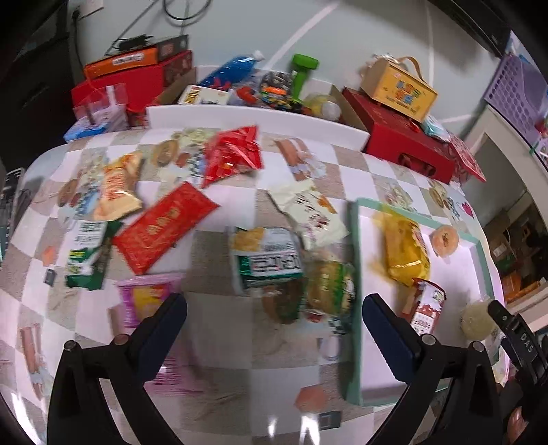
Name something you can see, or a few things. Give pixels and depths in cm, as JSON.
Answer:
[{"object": "white-green packet", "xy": [265, 260], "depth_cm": 18.0}, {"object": "blue bottle", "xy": [233, 70], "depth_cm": 40.4}, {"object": "red-white packet", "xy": [428, 308], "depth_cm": 16.4}, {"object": "round green-wrapped cake", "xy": [329, 287], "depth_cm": 16.8}, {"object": "cream packet", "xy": [309, 212], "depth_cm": 22.8}, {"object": "flat red packet", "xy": [164, 227], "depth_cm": 19.6}]

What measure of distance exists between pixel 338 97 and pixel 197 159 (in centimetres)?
44.2

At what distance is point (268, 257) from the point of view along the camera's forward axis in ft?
0.600

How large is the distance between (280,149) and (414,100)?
0.492 metres

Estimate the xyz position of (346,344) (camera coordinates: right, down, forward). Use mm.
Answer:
(71, 105, 177)

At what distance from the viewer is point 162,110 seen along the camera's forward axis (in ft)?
0.915

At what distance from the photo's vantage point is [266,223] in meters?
0.233

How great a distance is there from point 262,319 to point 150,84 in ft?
1.637

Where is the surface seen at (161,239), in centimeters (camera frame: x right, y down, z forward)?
(-11.1, 0.4, 19.0)

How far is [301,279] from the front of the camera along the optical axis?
0.182 metres

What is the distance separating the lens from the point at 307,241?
0.215 m

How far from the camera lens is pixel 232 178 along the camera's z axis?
0.840 feet

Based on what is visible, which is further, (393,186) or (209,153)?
(393,186)

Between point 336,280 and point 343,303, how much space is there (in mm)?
23

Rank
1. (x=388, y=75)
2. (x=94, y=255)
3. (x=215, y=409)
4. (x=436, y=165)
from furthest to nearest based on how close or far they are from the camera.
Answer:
(x=436, y=165)
(x=388, y=75)
(x=94, y=255)
(x=215, y=409)

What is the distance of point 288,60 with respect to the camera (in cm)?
44.2

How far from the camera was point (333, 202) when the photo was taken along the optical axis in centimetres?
26.8

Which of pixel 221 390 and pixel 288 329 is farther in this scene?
pixel 288 329
